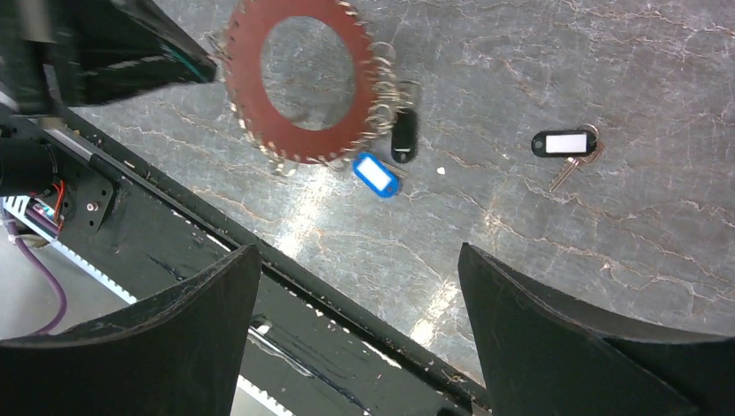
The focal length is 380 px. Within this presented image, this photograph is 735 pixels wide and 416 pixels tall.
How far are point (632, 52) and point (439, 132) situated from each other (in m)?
0.159

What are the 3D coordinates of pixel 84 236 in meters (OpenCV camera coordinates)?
(-0.326, 0.033, 0.433)

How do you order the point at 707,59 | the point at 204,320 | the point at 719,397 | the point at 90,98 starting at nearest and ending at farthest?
1. the point at 719,397
2. the point at 204,320
3. the point at 90,98
4. the point at 707,59

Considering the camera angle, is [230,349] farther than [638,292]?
No

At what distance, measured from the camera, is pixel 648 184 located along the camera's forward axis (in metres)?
0.305

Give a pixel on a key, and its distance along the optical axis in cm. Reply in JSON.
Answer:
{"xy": [565, 144], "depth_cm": 31.1}

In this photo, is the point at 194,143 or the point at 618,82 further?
the point at 194,143

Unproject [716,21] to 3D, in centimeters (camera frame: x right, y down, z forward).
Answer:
(25.9, -13.8, 28.4)

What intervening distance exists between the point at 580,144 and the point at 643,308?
146 millimetres

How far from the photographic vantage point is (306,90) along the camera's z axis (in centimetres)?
36.1

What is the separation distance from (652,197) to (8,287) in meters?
0.708

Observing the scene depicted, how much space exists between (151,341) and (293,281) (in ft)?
1.074

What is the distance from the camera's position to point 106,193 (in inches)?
16.38

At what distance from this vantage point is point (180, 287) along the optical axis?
0.101 m

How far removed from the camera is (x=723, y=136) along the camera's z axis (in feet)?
0.953

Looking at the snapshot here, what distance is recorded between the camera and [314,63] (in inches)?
14.04

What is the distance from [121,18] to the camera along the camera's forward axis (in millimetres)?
180

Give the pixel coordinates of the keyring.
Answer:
(246, 83)

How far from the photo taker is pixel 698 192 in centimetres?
29.8
